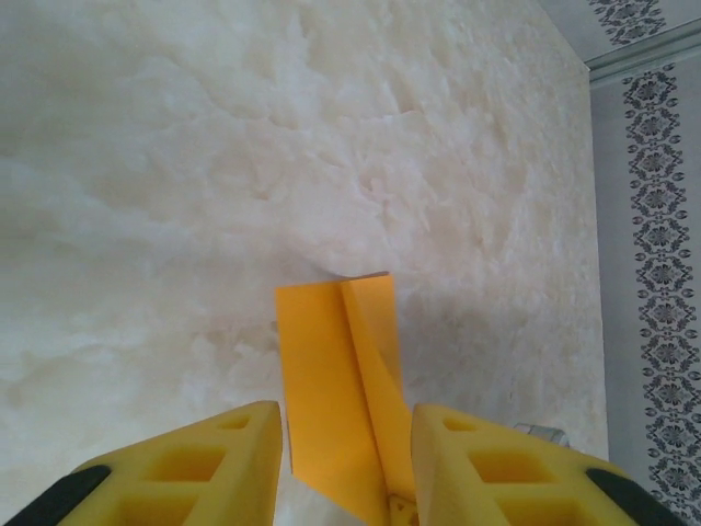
Input: Point (x=536, y=117) to point (x=456, y=66), how far? Measure in inches. Just the number.
Output: 7.3
Input: So is point (x=577, y=393) further from the camera than 9 in, would you say? (Y/N)
Output: Y.
Input: Tell me how far into the scene point (x=536, y=117) sits, measured from the camera. Measure in inches. Just the number.
Output: 20.4
Input: Out of point (x=254, y=437) and point (x=77, y=223), which is closer in?
Output: point (x=254, y=437)
